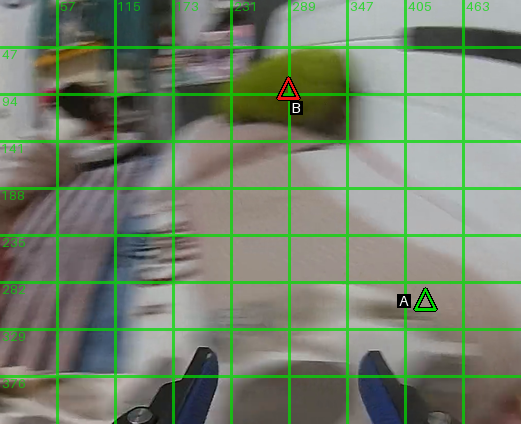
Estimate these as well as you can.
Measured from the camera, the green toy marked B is 67.8 cm away.
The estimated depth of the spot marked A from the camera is 25.9 cm.
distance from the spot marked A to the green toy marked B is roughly 55.9 cm
